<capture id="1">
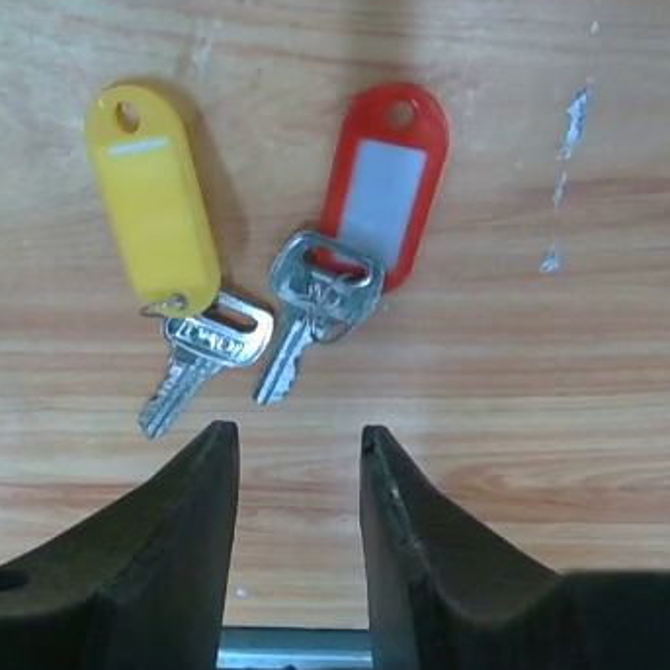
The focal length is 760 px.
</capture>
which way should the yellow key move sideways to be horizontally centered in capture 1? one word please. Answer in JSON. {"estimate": "right"}
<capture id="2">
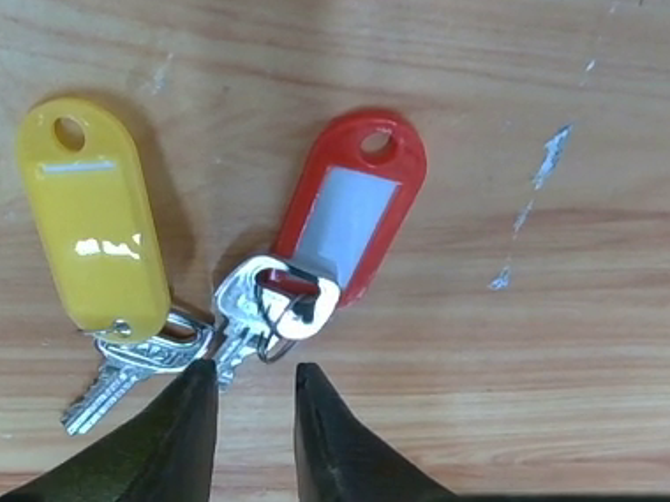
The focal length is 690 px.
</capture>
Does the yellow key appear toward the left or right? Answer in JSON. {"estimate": "left"}
